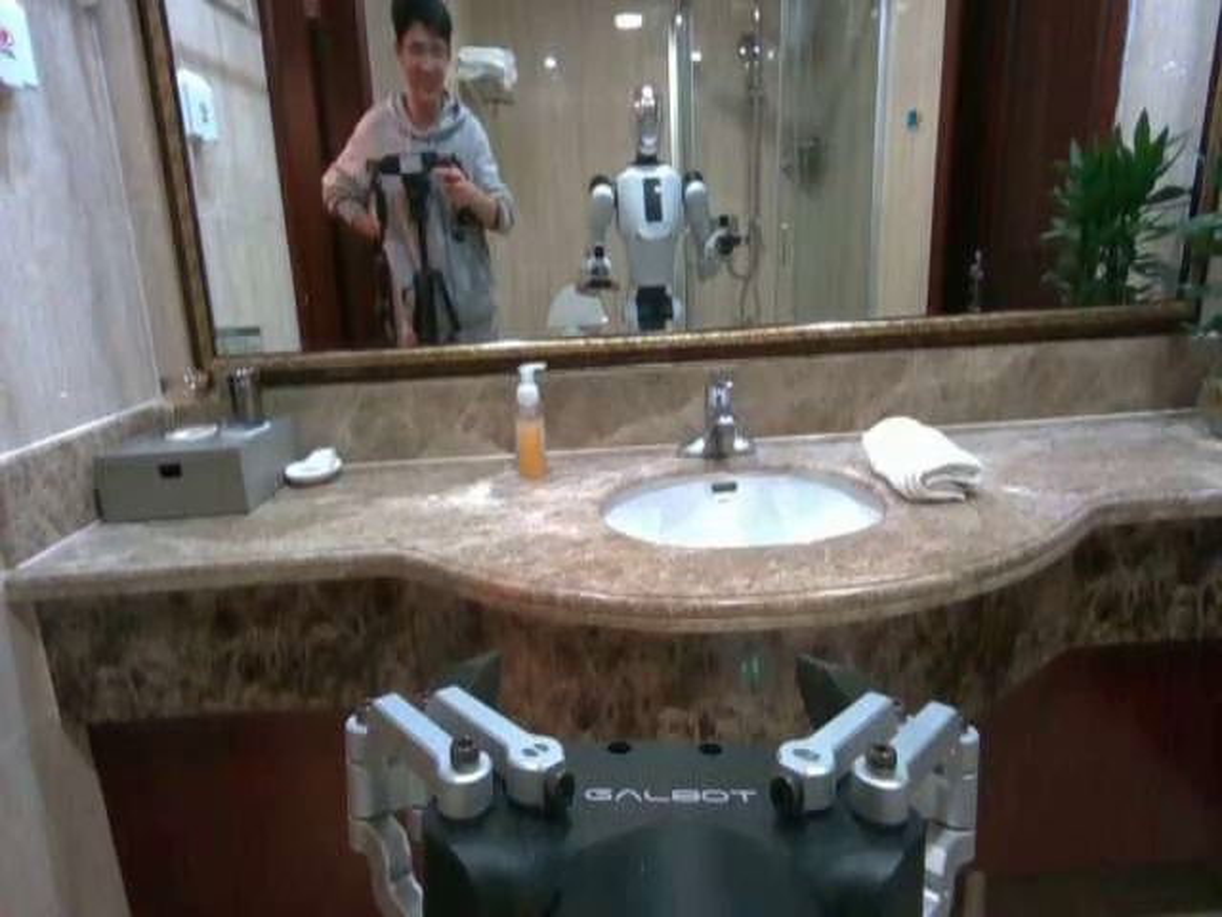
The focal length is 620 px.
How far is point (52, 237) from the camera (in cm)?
81.5
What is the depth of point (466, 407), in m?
1.01
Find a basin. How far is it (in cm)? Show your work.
Pixel: (741, 511)
Edge pixels: (602, 508), (881, 508)
Size in pixels = 881 - 602 = 279 px
Real size ≈ 36.8 cm
Distance from the camera = focal length · real size / size in pixels = 620 · 36.8 / 279 = 81.8 cm
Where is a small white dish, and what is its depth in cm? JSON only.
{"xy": [314, 465], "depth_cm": 96.1}
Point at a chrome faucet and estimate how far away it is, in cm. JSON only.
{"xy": [720, 417], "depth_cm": 93.4}
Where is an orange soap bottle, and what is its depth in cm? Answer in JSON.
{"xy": [529, 425], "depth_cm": 92.2}
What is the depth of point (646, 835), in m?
0.09
